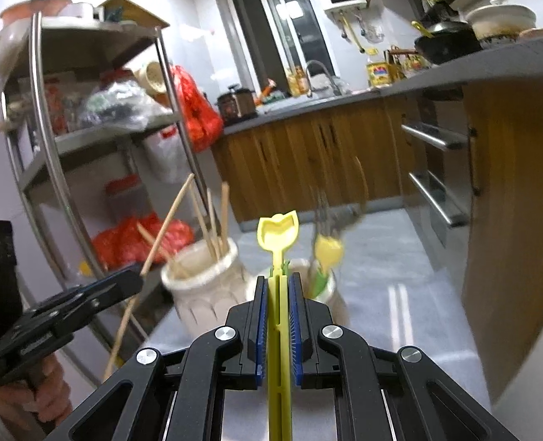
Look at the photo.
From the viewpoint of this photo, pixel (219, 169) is 177.8 cm away.
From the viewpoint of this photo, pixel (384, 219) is 149.8 cm away.
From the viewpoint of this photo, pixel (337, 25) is 156.0 cm away.
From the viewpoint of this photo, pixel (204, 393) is 5.4 cm away.
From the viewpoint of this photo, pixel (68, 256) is 68.3 cm away.
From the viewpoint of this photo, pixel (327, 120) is 145.3 cm away.
